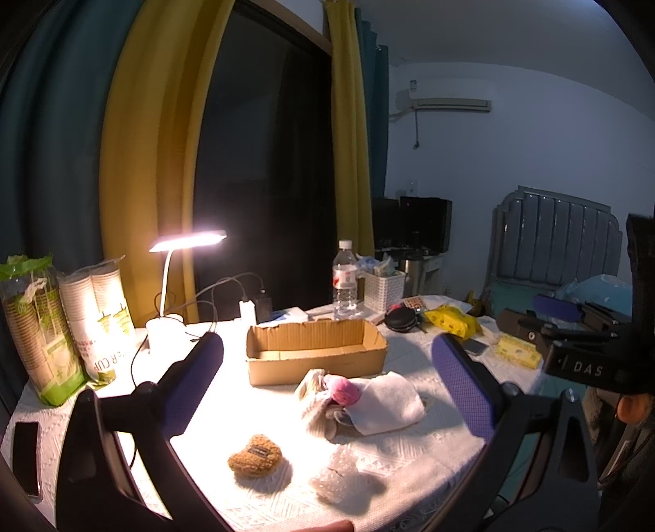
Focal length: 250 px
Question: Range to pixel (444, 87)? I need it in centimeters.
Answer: 175

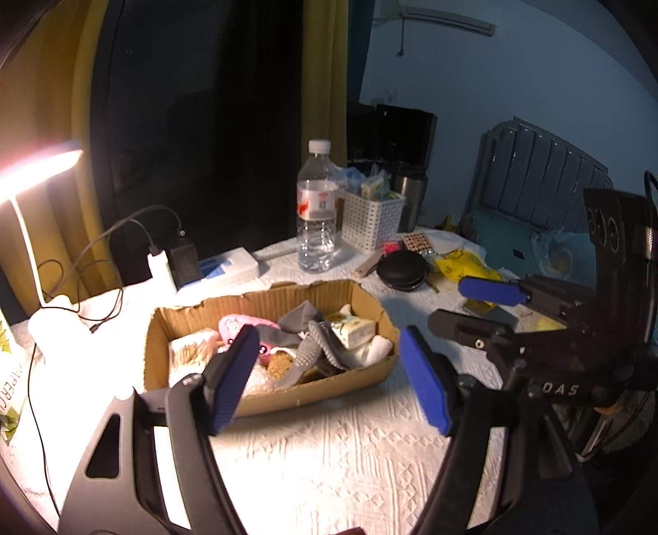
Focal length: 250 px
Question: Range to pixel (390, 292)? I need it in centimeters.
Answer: 41

